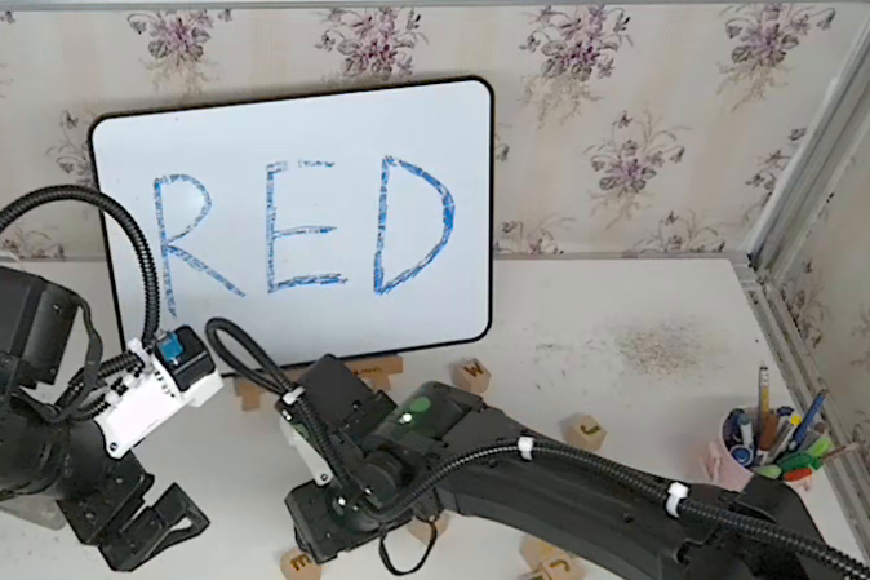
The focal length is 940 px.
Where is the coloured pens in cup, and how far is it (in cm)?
(773, 443), 92.8 cm
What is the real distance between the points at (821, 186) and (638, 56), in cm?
30.7
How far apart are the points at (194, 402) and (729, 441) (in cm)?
58.1
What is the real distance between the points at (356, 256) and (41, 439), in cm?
51.9
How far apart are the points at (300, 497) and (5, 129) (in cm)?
60.7
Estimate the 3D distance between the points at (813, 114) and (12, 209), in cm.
97.9
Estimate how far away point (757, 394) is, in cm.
94.0
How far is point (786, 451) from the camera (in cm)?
92.8
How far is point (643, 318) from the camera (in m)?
1.183
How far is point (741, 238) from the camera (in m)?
1.261
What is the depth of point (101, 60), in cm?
105.6
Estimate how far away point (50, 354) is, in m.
0.562
